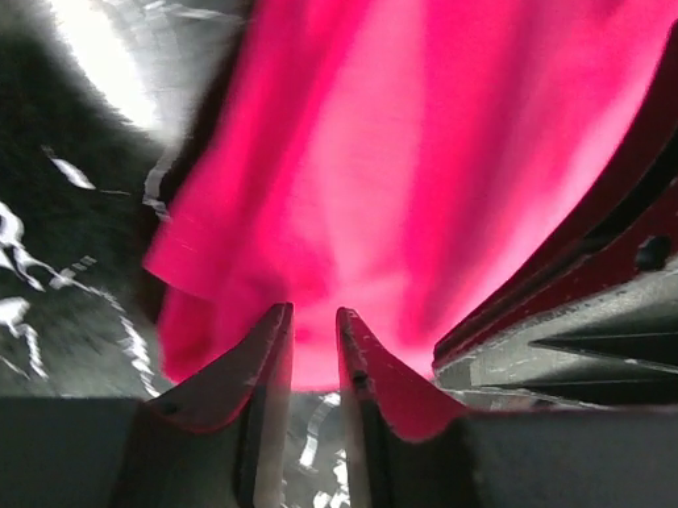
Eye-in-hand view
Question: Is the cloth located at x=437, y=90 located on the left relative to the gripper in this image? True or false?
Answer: False.

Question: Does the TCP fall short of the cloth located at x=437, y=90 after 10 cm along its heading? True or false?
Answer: False.

